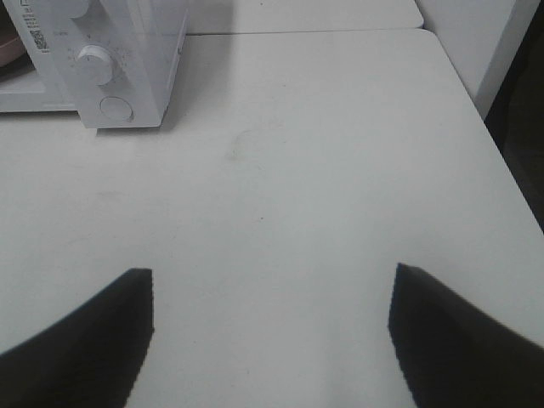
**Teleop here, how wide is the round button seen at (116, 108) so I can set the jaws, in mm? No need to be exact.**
36

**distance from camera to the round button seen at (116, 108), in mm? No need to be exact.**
498

